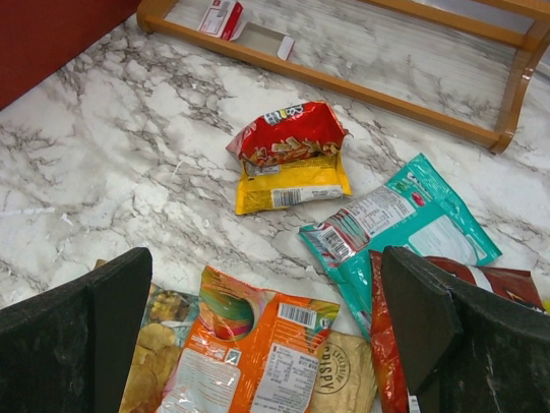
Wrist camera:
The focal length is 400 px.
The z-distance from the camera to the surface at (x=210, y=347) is 35 centimeters.
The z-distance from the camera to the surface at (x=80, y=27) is 52 centimeters.
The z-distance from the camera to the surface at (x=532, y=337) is 6 centimeters.
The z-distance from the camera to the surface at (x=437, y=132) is 48 centimeters.
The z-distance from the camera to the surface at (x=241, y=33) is 53 centimeters.
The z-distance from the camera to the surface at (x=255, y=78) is 52 centimeters.
